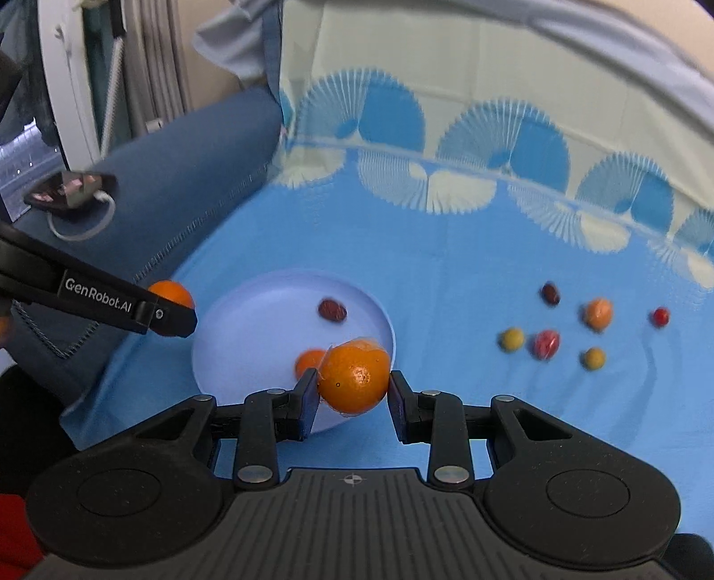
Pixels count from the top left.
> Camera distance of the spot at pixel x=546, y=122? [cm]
Close to 50.3 centimetres.
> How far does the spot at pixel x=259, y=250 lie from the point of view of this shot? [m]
0.458 metres, roughly.
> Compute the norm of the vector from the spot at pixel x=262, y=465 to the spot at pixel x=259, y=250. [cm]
Approximately 42.8 centimetres.
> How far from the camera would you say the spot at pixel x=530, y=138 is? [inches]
Roughly 20.9 inches.
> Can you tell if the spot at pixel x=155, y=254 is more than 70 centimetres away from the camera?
nope
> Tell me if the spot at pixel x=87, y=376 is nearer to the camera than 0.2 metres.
nope
